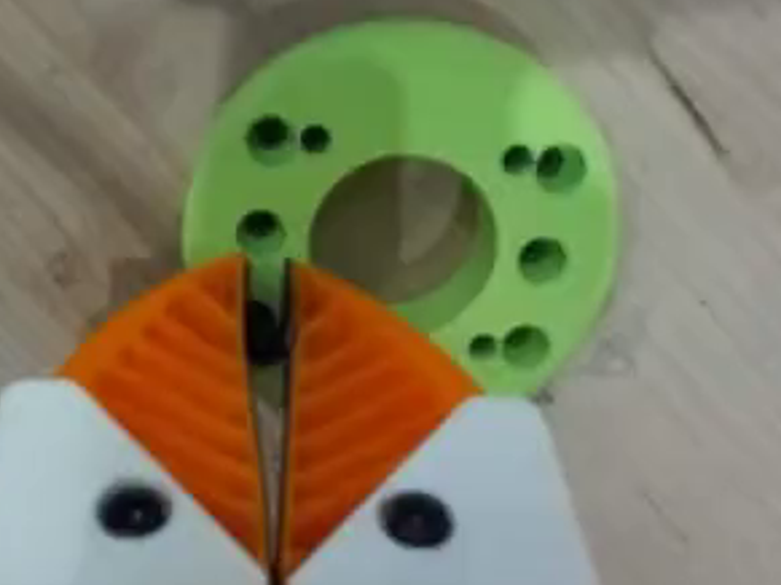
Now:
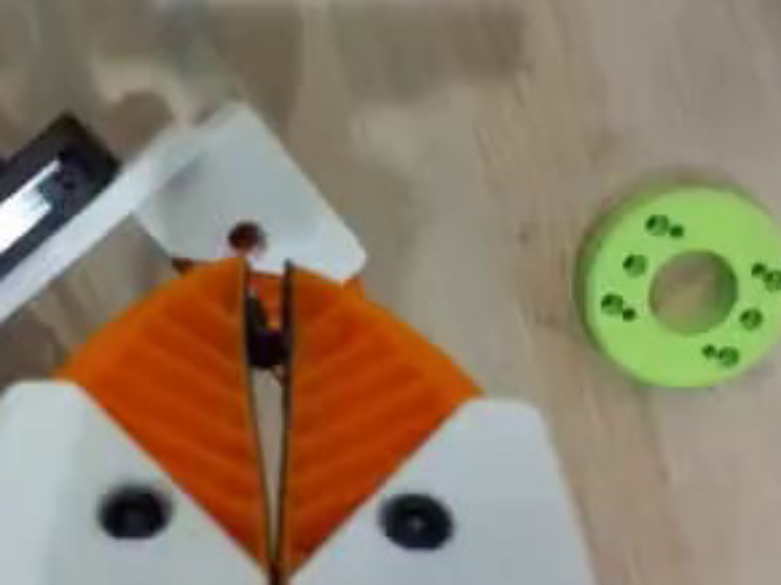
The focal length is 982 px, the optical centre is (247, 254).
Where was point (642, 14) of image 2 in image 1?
out of view
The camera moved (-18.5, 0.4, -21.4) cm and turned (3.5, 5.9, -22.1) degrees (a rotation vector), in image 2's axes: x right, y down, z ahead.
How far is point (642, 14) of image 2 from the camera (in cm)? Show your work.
Same point in image 1: out of view, so can't triangulate
Estimated depth ≈ 40.8 cm
